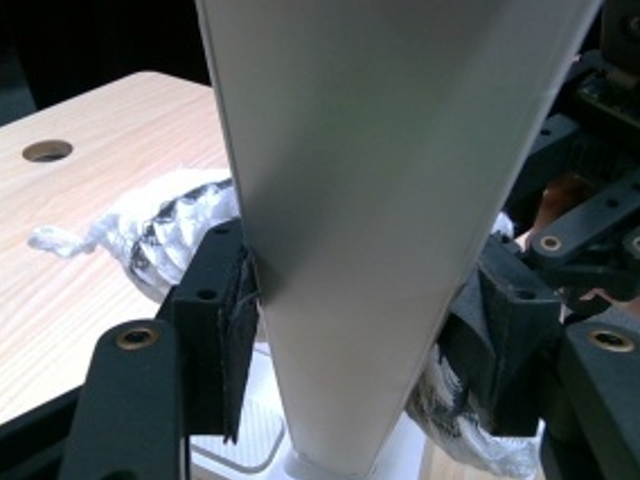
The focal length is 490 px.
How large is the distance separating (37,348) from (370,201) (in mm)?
319

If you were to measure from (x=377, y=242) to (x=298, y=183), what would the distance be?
0.63 inches

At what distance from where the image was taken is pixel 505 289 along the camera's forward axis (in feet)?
0.267

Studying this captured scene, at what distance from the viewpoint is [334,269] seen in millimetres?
90

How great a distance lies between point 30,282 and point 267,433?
0.726 feet

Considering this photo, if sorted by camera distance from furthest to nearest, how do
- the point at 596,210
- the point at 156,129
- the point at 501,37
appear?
1. the point at 156,129
2. the point at 596,210
3. the point at 501,37

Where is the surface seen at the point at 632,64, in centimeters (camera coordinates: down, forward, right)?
(-5.9, 16.6, 10.5)

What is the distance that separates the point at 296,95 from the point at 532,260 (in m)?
0.102

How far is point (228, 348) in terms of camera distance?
0.080m

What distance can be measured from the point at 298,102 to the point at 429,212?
0.024 metres

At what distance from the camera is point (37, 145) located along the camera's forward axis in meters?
0.513

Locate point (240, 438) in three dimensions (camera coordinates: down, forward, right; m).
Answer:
(0.107, 0.264, -0.044)

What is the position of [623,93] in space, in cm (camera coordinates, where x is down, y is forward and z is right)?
(-4.9, 16.7, 10.2)

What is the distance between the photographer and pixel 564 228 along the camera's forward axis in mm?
139

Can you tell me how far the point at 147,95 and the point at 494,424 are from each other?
2.151ft

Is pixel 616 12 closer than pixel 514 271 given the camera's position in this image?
No

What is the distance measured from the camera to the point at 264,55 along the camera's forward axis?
0.060 meters

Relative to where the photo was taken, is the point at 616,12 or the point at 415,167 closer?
the point at 415,167

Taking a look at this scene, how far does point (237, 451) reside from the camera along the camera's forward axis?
0.258 m

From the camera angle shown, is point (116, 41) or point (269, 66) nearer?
point (269, 66)

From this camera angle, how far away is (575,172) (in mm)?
180

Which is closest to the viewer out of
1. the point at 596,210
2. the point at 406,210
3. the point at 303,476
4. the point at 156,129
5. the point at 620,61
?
the point at 406,210

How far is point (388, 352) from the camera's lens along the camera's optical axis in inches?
4.51
